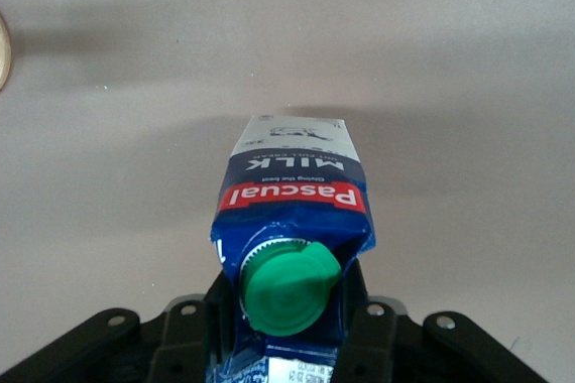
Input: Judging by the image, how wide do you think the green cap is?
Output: about 1.2 in
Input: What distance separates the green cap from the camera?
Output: about 5.1 in
